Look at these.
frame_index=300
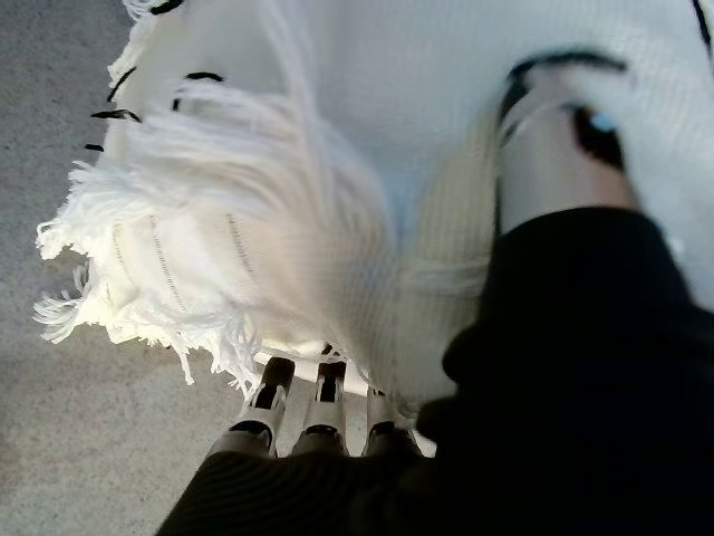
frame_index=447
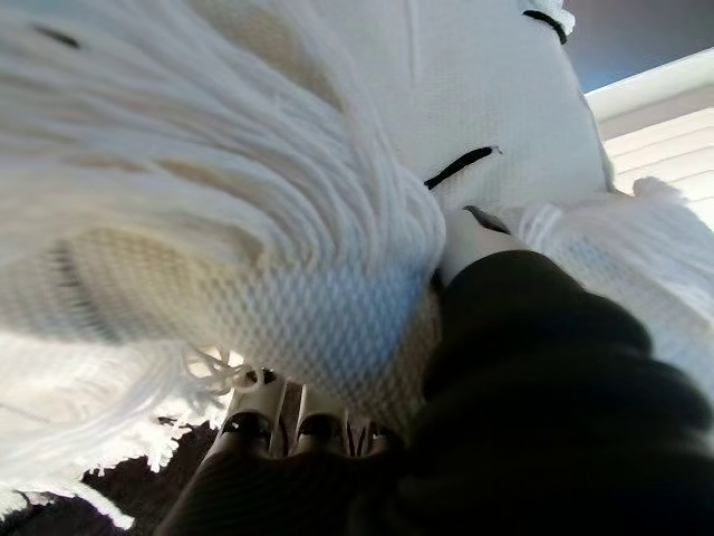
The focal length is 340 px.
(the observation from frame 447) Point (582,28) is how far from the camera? I'd estimate 0.536 m.
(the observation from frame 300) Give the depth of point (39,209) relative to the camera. Looks like 0.238 m.
